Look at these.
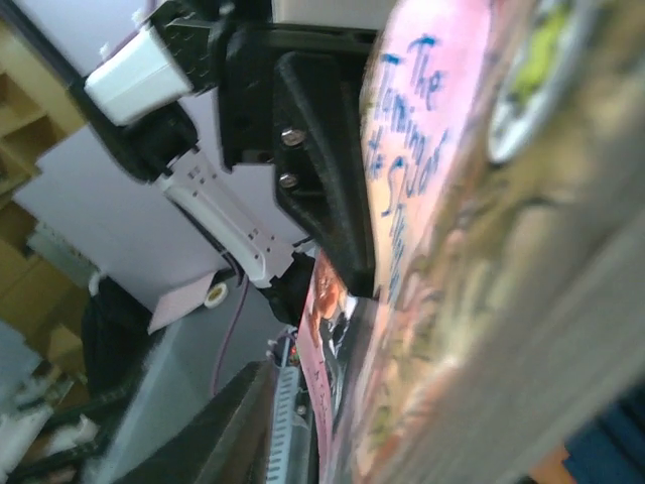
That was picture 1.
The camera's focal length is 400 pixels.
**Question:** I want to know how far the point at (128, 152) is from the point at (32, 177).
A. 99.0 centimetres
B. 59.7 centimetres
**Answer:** B

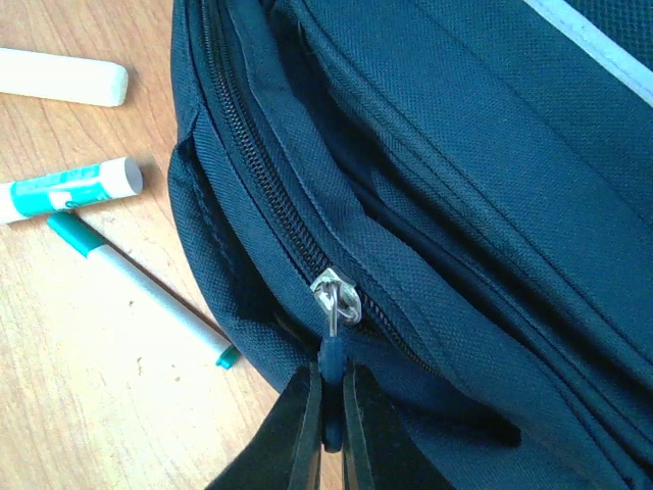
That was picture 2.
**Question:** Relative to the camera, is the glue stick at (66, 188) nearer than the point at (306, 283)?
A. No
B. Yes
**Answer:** A

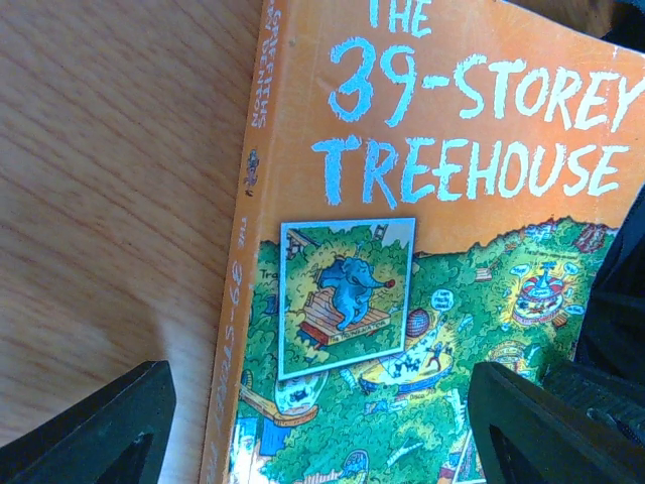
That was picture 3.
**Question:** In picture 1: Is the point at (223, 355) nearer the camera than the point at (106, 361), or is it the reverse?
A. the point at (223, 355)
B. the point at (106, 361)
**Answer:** A

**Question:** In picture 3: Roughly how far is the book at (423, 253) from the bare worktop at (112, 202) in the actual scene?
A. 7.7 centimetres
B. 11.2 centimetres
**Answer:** A

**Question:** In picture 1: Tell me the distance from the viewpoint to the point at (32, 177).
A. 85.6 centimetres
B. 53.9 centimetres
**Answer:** A

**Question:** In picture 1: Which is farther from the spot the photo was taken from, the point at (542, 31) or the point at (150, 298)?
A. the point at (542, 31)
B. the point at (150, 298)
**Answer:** B

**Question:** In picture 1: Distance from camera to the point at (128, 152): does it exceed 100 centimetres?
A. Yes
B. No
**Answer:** B

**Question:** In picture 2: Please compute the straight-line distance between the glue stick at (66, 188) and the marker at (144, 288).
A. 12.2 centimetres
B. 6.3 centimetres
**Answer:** B

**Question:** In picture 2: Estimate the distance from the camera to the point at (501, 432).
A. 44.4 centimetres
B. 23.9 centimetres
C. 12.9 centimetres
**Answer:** C

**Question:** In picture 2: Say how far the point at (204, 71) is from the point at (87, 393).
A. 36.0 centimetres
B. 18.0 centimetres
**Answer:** B

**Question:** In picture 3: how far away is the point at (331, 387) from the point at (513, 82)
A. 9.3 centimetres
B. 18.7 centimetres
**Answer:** A

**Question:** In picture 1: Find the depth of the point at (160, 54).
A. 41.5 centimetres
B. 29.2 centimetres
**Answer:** B

